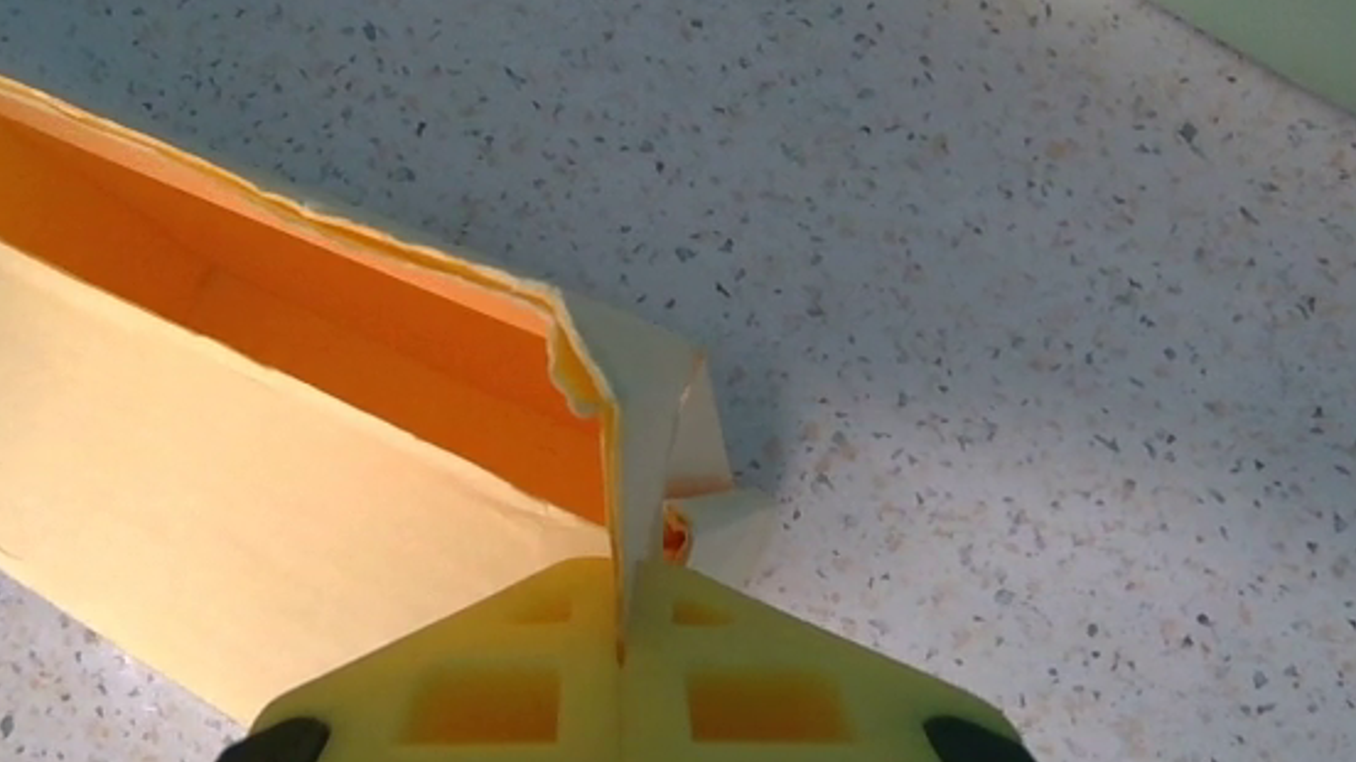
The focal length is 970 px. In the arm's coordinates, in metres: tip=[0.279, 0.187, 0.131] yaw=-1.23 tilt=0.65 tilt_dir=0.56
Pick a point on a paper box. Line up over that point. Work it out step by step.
Paper box: at (264, 529)
Where the gripper would land: (709, 512)
Gap right in the image ≈ -0.049 m
Gap up in the image ≈ 0.006 m
Image right, in the arm's axes = (cos(yaw), sin(yaw)) = (cos(-1.23), sin(-1.23)) = (0.334, -0.942)
Image up, in the arm's axes = (-sin(yaw), cos(yaw)) = (0.942, 0.334)
Move = gap right · image right + gap up · image up = -0.049 · (0.334, -0.942) + 0.006 · (0.942, 0.334) = (-0.011, 0.048) m
Target = tip + move = (0.279, 0.187) + (-0.011, 0.048) = (0.268, 0.235) m
Length of the move = √((-0.011)² + 0.048²) = 0.049 m
Lined up to begin with (within 0.02 m)? 0.049 ≥ 0.02, so no
